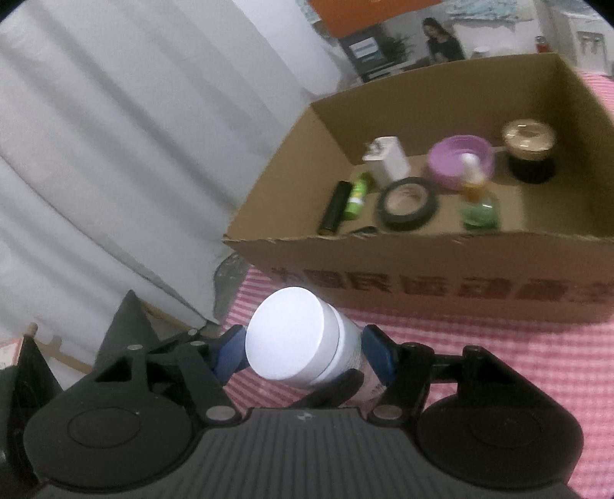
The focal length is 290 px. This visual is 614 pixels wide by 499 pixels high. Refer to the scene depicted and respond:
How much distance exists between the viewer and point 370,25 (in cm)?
72.8

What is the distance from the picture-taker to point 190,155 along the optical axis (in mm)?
1099

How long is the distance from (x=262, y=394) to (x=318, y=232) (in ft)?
0.597

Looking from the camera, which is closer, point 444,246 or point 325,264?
point 444,246

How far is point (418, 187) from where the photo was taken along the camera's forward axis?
10.73 inches

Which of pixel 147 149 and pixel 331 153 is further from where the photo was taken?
pixel 147 149

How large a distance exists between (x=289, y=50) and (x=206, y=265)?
1100 millimetres

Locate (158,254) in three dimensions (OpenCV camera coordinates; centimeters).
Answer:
(-58.5, -2.2, 104.4)

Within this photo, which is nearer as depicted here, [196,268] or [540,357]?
[540,357]

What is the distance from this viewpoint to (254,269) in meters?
0.372

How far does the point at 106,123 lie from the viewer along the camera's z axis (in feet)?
2.660

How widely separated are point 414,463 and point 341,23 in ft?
3.648

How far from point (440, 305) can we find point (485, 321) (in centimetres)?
4.0

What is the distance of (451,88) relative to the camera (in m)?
0.224

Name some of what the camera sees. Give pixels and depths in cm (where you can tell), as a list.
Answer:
- white-capped bottle [307,341]: 10.8 cm
- tape roll [406,204]: 27.9 cm
- green dropper bottle [477,207]: 16.6 cm
- white charger [387,159]: 28.0 cm
- purple lid [457,161]
- pink checked tablecloth [499,346]: 16.2 cm

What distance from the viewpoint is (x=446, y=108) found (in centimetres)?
24.6

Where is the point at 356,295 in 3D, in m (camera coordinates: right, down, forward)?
(0.041, 0.029, 0.227)

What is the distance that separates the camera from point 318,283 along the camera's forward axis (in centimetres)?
23.4
